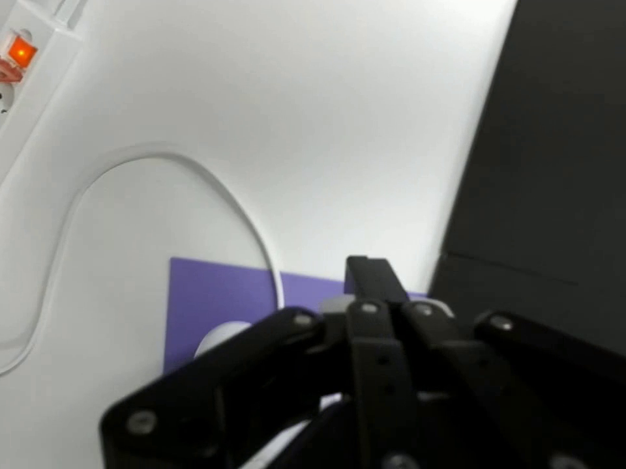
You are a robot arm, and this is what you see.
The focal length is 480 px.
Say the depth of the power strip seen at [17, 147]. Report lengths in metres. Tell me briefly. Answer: Along the camera's viewing axis, the power strip seen at [17, 147] is 0.465 m out.
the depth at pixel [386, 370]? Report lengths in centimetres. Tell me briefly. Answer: The range from the camera to pixel [386, 370] is 9.5 cm.
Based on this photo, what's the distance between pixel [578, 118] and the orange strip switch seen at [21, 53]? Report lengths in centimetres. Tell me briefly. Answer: As the crow flies, pixel [578, 118] to the orange strip switch seen at [21, 53] is 48.9 cm.
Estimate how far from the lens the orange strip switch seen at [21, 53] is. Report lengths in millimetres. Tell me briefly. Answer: The depth of the orange strip switch seen at [21, 53] is 413 mm.
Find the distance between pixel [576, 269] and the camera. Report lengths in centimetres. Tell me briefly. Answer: The distance between the lens and pixel [576, 269] is 44.3 cm.
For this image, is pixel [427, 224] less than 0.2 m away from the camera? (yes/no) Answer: no
